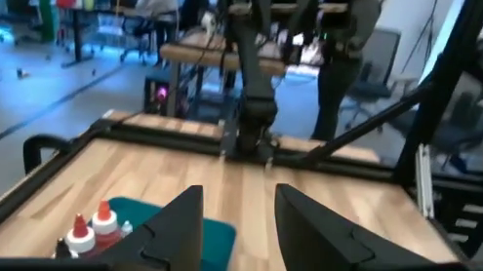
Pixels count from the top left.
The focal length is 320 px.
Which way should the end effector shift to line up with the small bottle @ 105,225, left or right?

Should be left.

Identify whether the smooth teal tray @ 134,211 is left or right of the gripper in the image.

Confirmed: left.

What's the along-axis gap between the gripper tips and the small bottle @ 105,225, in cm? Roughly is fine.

21 cm more.

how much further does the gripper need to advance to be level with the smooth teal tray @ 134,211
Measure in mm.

About 293 mm along the axis.

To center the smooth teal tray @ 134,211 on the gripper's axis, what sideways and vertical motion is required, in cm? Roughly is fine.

Move the gripper 12 cm to the left and 19 cm down.

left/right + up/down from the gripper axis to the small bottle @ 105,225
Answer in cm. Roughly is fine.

In the end effector's frame, pointing the fingers straight at the small bottle @ 105,225 calls for a shift of 13 cm to the left and 15 cm down.

